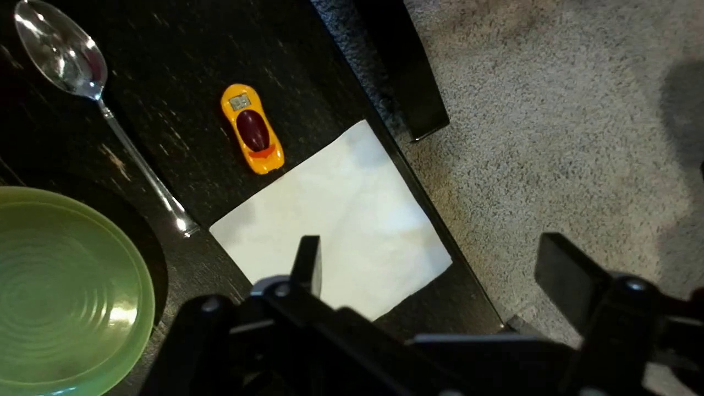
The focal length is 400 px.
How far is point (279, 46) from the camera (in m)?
0.33
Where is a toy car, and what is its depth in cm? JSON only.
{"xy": [253, 131], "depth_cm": 31.8}
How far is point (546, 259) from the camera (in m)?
0.15
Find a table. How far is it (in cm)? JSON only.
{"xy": [181, 50], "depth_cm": 31.6}
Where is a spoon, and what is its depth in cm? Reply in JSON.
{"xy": [114, 122], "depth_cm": 30.9}
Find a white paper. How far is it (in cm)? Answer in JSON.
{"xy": [341, 220], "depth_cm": 36.6}
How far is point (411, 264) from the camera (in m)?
0.39
